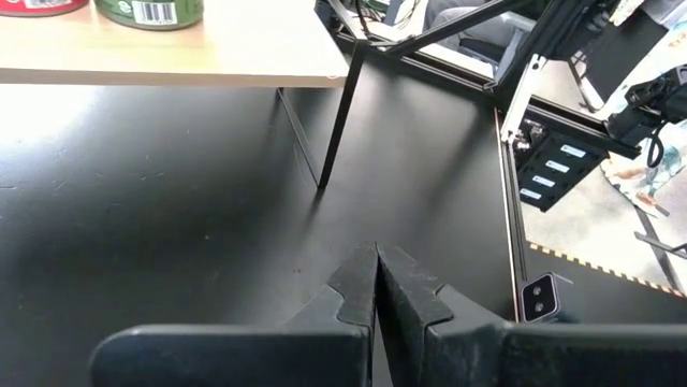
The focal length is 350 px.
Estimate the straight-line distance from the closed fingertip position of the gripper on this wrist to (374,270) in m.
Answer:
0.029

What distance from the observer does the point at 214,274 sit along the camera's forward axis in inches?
12.25

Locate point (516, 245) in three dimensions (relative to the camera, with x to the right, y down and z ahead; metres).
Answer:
(0.212, 0.060, 0.429)

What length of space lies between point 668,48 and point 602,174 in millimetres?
1080

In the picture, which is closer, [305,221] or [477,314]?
[477,314]

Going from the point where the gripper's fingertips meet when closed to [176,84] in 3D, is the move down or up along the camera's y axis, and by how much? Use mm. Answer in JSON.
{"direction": "up", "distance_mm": 100}

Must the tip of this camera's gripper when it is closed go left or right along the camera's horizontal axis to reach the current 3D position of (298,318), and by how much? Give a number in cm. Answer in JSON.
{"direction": "left", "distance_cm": 1.8}

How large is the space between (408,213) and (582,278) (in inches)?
62.04

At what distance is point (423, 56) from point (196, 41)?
49.8cm

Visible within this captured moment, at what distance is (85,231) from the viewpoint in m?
0.305

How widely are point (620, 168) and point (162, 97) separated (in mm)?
2691

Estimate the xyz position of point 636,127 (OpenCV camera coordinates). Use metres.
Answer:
(0.529, -0.126, 0.627)

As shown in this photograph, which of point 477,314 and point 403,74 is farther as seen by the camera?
point 403,74

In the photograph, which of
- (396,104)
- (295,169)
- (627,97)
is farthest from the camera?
(627,97)

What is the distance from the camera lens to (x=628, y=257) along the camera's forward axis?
1.776m

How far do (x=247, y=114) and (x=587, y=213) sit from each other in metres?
2.105

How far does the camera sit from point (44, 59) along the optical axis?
225 millimetres

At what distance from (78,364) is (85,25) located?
247 mm

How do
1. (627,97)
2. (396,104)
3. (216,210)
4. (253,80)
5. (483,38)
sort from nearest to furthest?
1. (253,80)
2. (216,210)
3. (396,104)
4. (627,97)
5. (483,38)

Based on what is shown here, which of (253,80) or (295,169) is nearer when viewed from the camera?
(253,80)

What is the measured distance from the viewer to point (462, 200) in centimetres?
45.9

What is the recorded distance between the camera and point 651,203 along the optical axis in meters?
2.159

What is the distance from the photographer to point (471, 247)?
41.0 centimetres

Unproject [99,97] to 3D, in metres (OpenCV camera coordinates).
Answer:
(-0.295, -0.119, 0.412)

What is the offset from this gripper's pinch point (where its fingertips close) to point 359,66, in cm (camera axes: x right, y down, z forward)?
(0.1, -12.7, 17.9)

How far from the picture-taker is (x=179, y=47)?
26.7cm

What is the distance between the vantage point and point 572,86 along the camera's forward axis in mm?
3100
